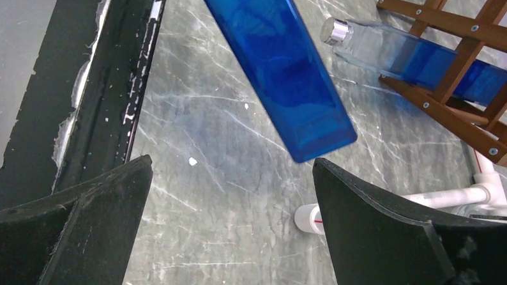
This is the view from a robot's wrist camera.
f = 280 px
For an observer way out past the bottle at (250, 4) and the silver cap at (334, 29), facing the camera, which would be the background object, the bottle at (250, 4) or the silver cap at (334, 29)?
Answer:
The bottle.
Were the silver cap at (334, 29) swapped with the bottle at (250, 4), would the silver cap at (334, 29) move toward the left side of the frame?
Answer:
Yes.
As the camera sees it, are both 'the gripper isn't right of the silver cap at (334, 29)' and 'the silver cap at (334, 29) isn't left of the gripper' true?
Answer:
Yes.
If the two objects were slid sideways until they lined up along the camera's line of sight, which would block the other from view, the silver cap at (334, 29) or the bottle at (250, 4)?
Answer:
The bottle.
